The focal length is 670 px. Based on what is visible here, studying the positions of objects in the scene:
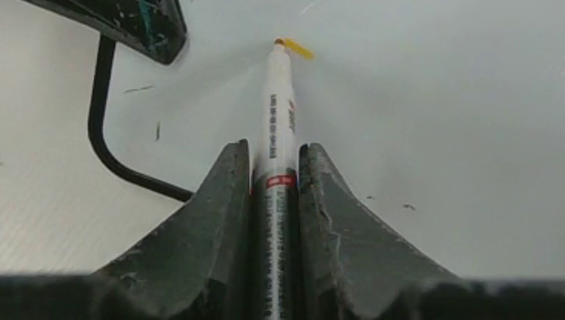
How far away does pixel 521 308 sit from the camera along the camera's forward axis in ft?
0.112

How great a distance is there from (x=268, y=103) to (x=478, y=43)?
7.5 centimetres

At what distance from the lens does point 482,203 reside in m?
0.233

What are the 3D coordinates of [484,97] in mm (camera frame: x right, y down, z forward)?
(65, -20, 212)

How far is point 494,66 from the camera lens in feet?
0.675

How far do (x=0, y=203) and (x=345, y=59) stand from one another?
0.491ft

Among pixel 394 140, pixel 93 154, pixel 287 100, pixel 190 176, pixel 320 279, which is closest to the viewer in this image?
pixel 320 279

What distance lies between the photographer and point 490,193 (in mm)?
230

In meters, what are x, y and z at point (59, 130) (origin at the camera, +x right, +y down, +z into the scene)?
(-0.093, -0.013, 0.278)

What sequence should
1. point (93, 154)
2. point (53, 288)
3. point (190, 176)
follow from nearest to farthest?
point (53, 288) < point (190, 176) < point (93, 154)

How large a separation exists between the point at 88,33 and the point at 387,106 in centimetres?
14.6

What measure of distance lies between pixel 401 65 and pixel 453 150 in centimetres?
3.5

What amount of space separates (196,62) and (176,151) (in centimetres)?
4.0

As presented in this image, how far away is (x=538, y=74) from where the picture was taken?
0.204 meters

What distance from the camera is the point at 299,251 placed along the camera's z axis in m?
0.116

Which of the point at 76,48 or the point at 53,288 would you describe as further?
the point at 76,48

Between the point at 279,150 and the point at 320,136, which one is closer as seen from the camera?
the point at 279,150

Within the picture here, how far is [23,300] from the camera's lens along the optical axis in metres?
0.035

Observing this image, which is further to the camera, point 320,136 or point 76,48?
point 76,48

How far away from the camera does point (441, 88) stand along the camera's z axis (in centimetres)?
21.4

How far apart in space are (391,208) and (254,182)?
0.370ft

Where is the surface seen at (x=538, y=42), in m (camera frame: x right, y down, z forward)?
(0.077, -0.036, 0.198)

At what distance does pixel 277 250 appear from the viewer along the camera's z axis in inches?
4.50
